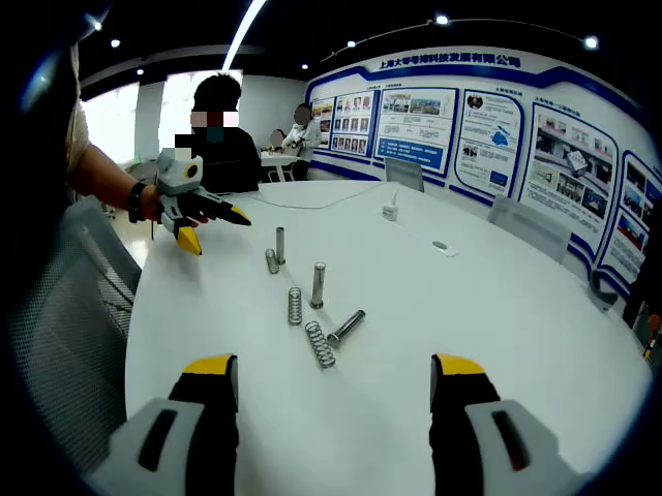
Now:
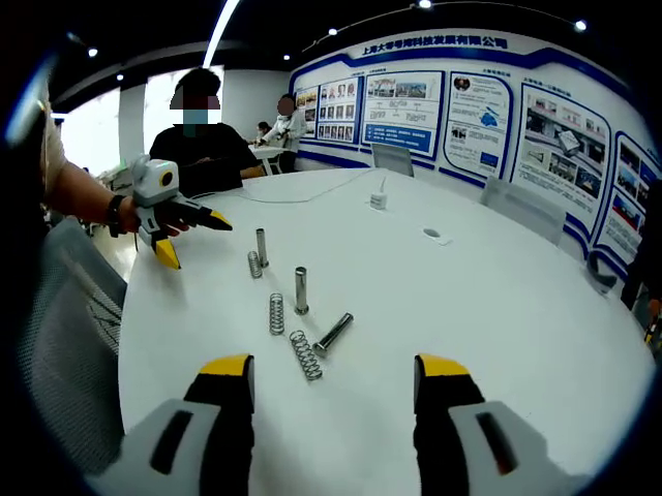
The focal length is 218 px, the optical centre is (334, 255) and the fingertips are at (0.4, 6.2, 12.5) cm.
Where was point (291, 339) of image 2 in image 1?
[306, 329]
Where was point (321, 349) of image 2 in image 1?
[334, 340]
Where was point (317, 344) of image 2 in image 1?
[331, 335]
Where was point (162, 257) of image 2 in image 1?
[184, 243]
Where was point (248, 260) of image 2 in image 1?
[266, 257]
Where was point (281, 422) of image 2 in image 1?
[292, 410]
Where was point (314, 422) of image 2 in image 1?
[326, 408]
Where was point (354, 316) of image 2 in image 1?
[366, 313]
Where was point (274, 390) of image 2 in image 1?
[288, 376]
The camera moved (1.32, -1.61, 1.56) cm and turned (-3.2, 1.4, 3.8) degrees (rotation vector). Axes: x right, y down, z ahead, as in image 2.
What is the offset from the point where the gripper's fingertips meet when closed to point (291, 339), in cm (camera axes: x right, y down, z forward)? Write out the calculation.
In image 1: (306, 329)
Lens distortion: too large to triangulate
Depth by eye ≈ 20.5 cm
Right of the camera ≈ -4.4 cm
Down from the camera ≈ 8.5 cm
From the fingertips = (right, down, depth) - fingertips = (-4.4, 8.5, 20.5) - (0.4, 6.2, 12.5) = (-4.8, 2.3, 8.0) cm
Between the fingers? no
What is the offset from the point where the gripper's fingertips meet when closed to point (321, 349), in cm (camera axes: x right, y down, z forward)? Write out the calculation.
In image 1: (334, 340)
Lens distortion: too large to triangulate
Depth by eye ≈ 19.3 cm
Right of the camera ≈ -1.3 cm
Down from the camera ≈ 9.0 cm
From the fingertips = (right, down, depth) - fingertips = (-1.3, 9.0, 19.3) - (0.4, 6.2, 12.5) = (-1.7, 2.8, 6.8) cm
Between the fingers? no
